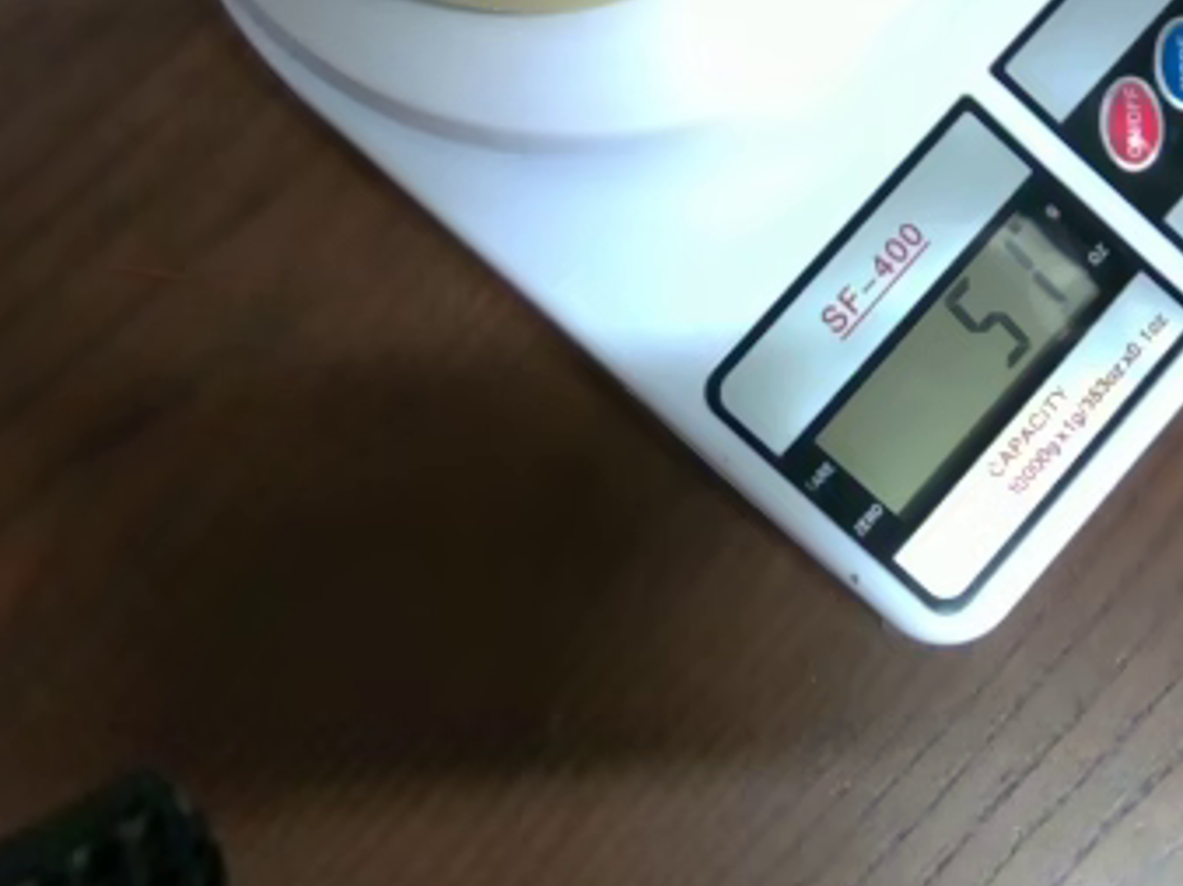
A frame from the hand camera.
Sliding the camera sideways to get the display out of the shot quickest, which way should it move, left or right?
left
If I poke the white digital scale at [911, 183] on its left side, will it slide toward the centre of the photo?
no
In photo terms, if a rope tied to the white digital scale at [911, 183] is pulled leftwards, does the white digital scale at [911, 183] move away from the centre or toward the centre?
toward the centre
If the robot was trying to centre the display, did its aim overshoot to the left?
yes
